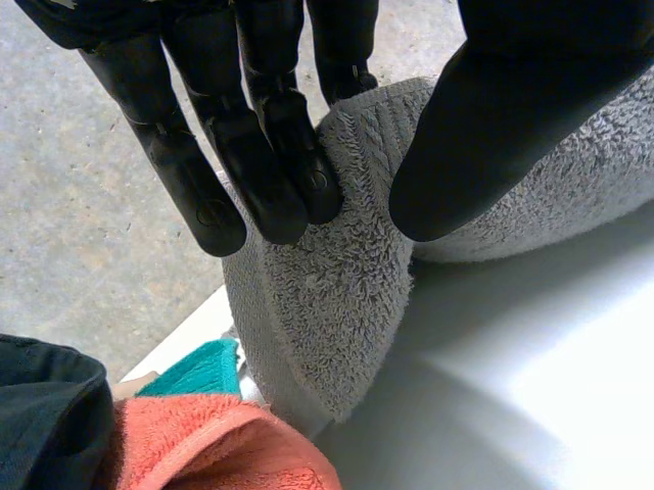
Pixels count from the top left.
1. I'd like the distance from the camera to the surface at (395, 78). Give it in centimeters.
Roughly 69.1cm
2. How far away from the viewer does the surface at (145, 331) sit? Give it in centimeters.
Roughly 57.8cm
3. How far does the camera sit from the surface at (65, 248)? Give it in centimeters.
Roughly 52.4cm
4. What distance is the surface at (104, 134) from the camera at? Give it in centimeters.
Roughly 52.4cm
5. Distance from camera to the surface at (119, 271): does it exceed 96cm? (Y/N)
N
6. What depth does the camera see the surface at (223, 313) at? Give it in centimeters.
Roughly 51.3cm
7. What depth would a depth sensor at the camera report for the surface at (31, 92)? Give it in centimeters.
Roughly 48.3cm
